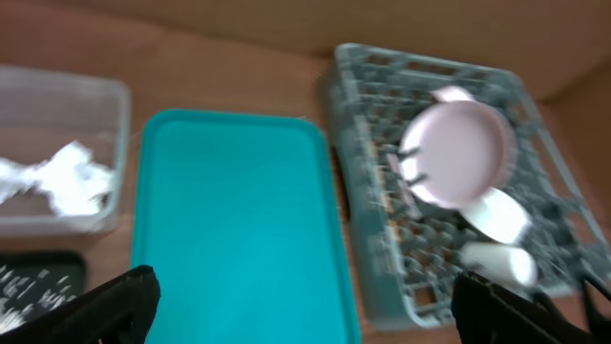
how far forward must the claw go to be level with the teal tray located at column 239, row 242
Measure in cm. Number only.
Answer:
29.8
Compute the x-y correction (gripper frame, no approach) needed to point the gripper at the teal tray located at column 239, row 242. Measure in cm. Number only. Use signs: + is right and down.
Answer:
(-10.1, 22.3)
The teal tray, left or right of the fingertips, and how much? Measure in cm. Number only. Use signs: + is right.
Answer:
-10.1
